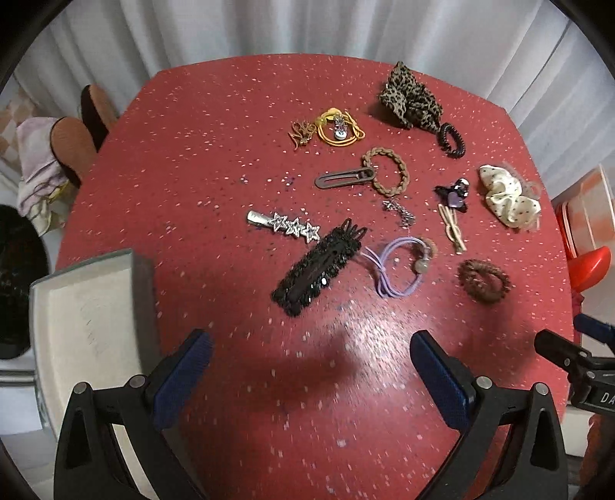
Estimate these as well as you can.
To shift a zoomed-in viewing window from the leopard scrunchie over to the silver star clip at column 291, row 227, would the window move right or left?
left
Suppose the picture is mirrored top-to-bottom. Is the silver star clip at column 291, row 227 then to the right or left of the leopard scrunchie?
left
